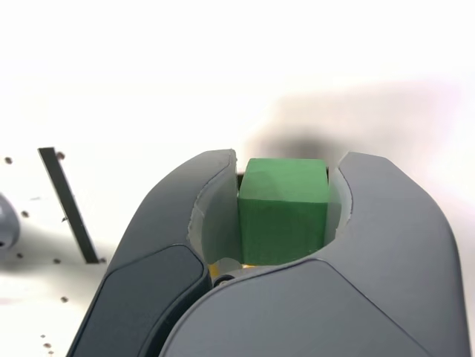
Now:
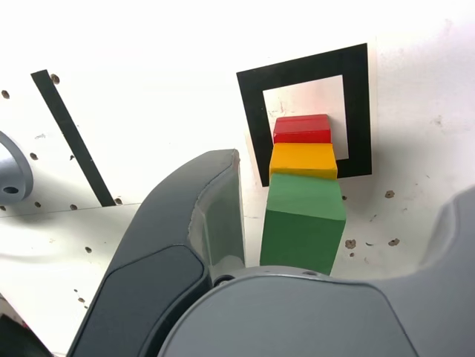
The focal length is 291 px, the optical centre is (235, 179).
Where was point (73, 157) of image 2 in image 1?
[65, 219]
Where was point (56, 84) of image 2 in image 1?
[61, 160]
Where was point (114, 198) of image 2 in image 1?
[99, 258]
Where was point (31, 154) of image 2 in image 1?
[23, 212]
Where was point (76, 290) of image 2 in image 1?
[43, 335]
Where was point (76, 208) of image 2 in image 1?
[59, 262]
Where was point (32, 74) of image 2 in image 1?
[39, 149]
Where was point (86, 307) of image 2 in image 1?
[51, 353]
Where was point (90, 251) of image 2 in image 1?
[67, 300]
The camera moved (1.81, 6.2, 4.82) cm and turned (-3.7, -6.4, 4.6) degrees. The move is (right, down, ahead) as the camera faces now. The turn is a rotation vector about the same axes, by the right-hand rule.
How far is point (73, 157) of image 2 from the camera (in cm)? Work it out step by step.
Same point in image 1: (65, 219)
Lens distortion: small
Without the rotation = (65, 219) rotated by (3.7, 6.4, -4.6) degrees = (110, 210)
Parallax in y = 210 - 157 = 53 px
Pixels from centre = 210 - 179 = 31 px
Depth = (focal length * move down - pixels from centre * move ahead) / parallax = (291 * 6.2 - 31 * 4.82) / 53 = (1804.2 - 149.42) / 53 = 1654.78 / 53 = 31.2 cm
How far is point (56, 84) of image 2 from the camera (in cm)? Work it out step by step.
Same point in image 1: (61, 160)
Lens distortion: small
Without the rotation = (61, 160) rotated by (3.7, 6.4, -4.6) degrees = (100, 155)
Parallax in y = 155 - 84 = 71 px
Pixels from centre = 155 - 179 = -24 px
Depth = (focal length * move down - pixels from centre * move ahead) / parallax = (291 * 6.2 - (-24) * 4.82) / 71 = (1804.2 - (-115.68)) / 71 = 1919.88 / 71 = 27.0 cm
